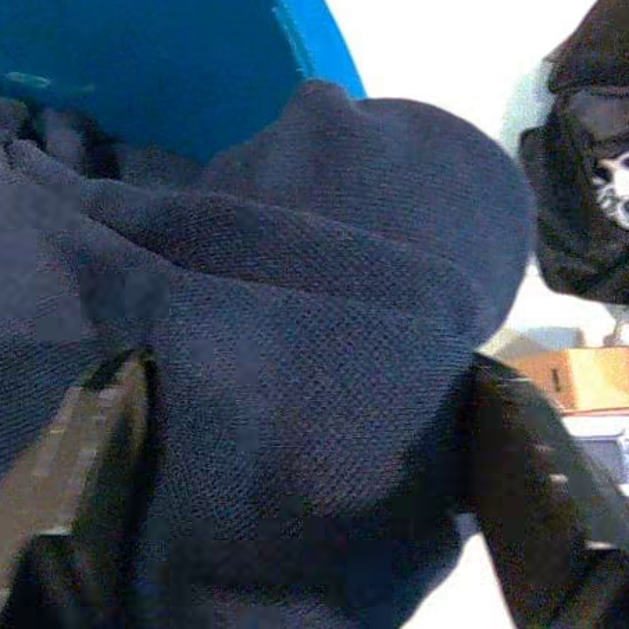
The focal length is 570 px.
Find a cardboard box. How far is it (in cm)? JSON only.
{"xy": [608, 378], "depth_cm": 78.7}
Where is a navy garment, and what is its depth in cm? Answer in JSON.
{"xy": [311, 282], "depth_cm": 9.4}
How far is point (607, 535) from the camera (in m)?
0.064
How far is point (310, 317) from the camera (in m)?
0.091
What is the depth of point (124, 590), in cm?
8.8
